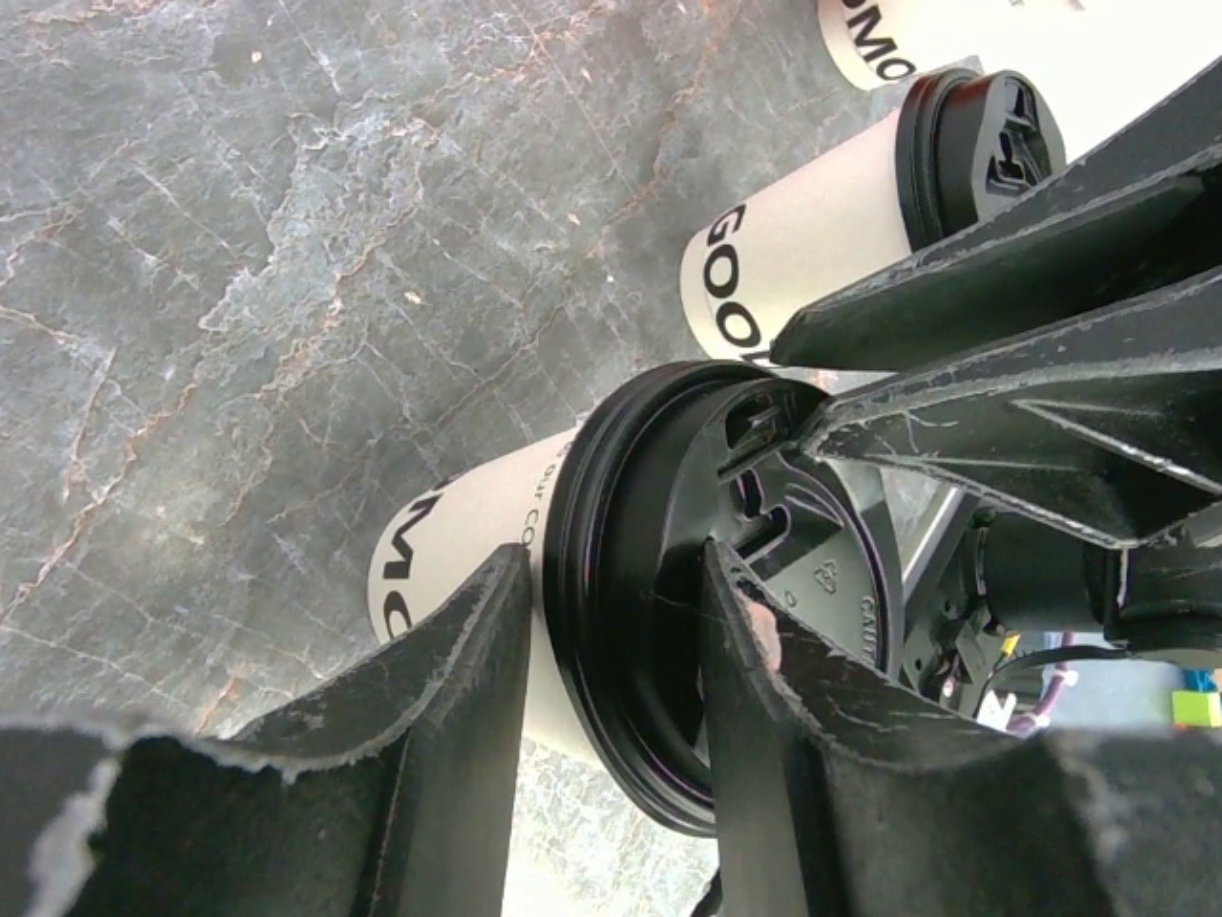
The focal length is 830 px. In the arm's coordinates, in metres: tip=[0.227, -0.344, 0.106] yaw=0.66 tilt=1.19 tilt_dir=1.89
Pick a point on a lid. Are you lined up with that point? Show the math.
Lid: at (650, 459)
Going straight down, the gripper lands at: (611, 564)
Gap right in the picture ≈ -0.004 m
Gap up in the picture ≈ 0.017 m
Picture right, in the arm's axes = (cos(yaw), sin(yaw)) = (cos(0.66), sin(0.66)) = (0.790, 0.613)
Picture up, in the arm's axes = (-sin(yaw), cos(yaw)) = (-0.613, 0.790)
Move = gap right * picture right + gap up * picture up = -0.004 * (0.790, 0.613) + 0.017 * (-0.613, 0.790) = (-0.014, 0.011) m
Target = tip + move = (0.227, -0.344) + (-0.014, 0.011) = (0.213, -0.333) m
Length of the move = sqrt((-0.014)^2 + 0.011^2) = 0.018 m
Lined up (within 0.02 m)? 0.018 < 0.02, so yes
